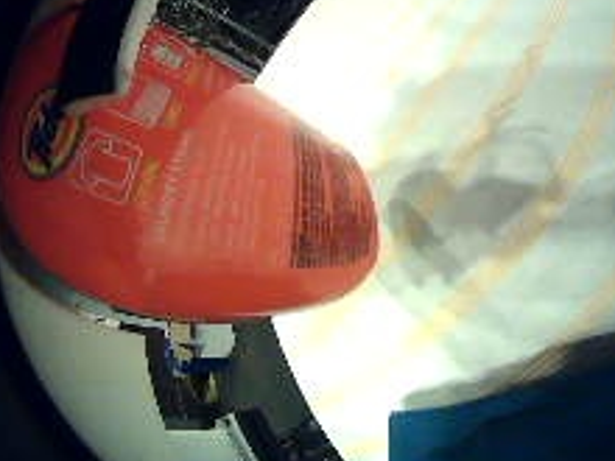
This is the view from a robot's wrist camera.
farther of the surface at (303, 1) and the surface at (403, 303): surface at (303, 1)
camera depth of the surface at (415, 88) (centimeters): 15.3
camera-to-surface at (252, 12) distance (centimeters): 193.4
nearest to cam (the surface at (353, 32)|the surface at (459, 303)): surface at (459, 303)
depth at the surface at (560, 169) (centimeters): 5.9
